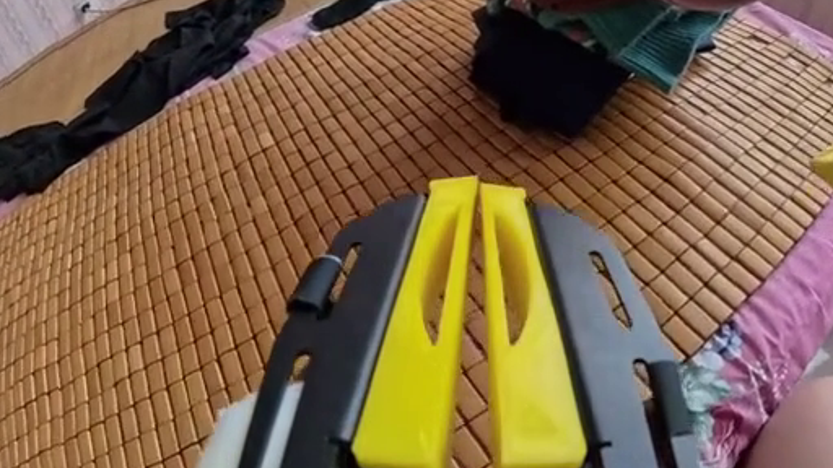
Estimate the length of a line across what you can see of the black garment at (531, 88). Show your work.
Physical size ≈ 14.0 cm
Edge pixels: (514, 123), (559, 33)
Apparent size = √((559 - 514)² + (123 - 33)²) = 101 px
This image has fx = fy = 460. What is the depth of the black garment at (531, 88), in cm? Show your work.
Depth = focal length · physical size / apparent size = 460 · 14.0 / 101 = 63.8 cm
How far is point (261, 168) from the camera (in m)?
0.651
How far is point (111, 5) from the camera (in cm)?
144.4
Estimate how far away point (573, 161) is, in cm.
59.0
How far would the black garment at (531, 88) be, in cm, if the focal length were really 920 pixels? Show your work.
Depth = focal length · physical size / apparent size = 920 · 14.0 / 101 = 127.5 cm
